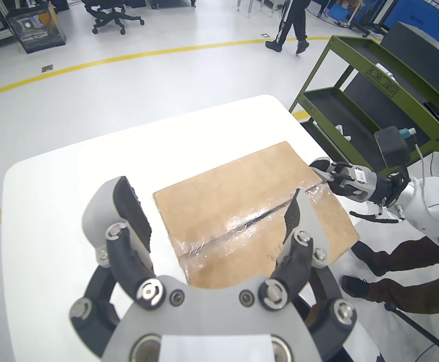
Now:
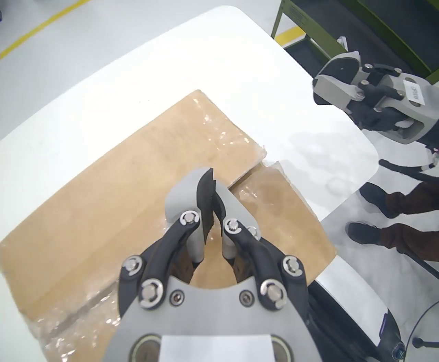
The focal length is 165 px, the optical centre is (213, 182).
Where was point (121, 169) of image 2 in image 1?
[247, 170]
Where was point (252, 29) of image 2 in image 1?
[289, 112]
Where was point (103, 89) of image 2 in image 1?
[189, 124]
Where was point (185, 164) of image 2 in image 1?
[283, 175]
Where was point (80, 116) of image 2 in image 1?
[169, 137]
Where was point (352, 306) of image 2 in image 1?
[352, 343]
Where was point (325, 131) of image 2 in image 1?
hidden
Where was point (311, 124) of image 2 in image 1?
hidden
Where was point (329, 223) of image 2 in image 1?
hidden
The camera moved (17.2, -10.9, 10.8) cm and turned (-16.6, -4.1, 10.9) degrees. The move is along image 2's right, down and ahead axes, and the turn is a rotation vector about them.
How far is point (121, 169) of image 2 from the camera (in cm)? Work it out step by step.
In image 1: (247, 170)
Lens distortion: small
Corrected for the turn = (247, 170) rotated by (16.6, 4.1, -10.9) degrees = (255, 111)
Disparity in x = 255 − 121 = 134 px
Pixels from centre = 255 − 213 = 42 px
Depth = (focal length × move right − pixels from centre × move ahead) / disparity = (165 × 17.2 − 42 × 10.8) / 134 = (2838 − 453.6) / 134 = 2384.4 / 134 = 17.8 cm
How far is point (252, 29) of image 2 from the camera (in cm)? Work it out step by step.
In image 1: (289, 112)
Lens distortion: too large to triangulate
Estimated depth ≈ 41.5 cm
